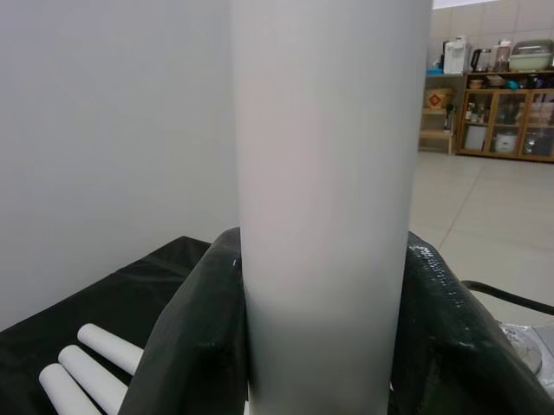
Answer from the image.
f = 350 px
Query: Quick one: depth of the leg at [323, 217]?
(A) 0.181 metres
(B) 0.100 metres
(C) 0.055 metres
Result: (C)
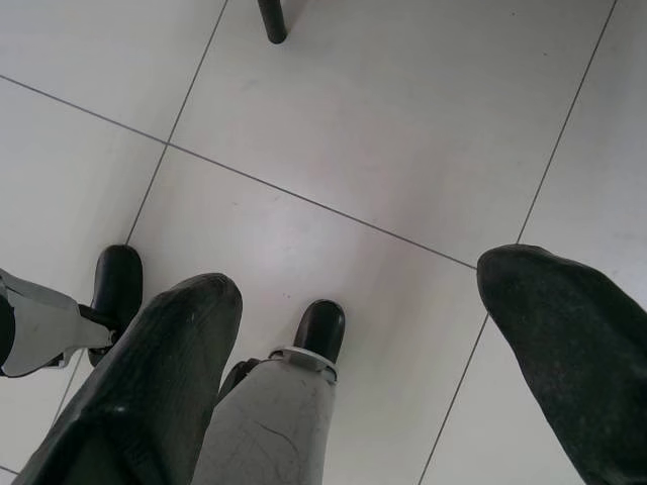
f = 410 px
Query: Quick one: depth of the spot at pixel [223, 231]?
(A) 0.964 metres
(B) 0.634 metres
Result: (B)
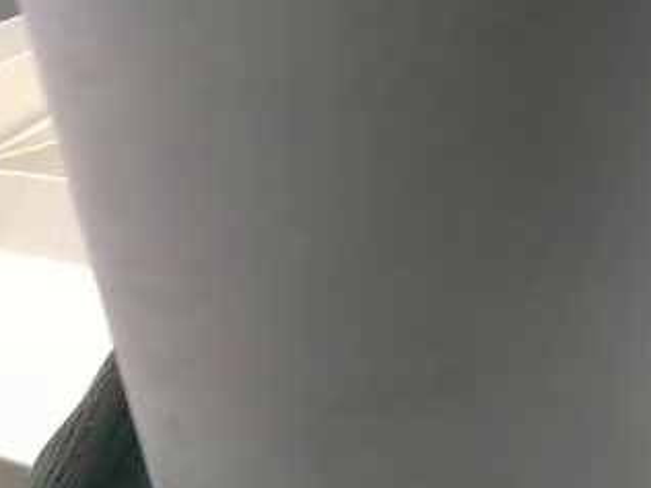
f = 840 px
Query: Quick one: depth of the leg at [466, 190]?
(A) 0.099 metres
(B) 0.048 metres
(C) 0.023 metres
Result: (B)
